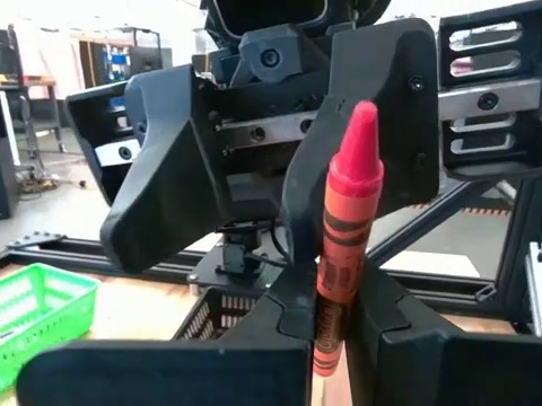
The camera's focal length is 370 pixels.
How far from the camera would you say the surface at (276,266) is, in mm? ~515 millimeters.
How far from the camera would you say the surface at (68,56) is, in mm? ~4921 millimeters.
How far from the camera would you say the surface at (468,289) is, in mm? ~492 millimeters.
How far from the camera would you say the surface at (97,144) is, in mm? ~168 millimeters.
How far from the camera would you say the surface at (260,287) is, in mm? ~474 millimeters.
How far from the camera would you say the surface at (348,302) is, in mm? ~78 millimeters.
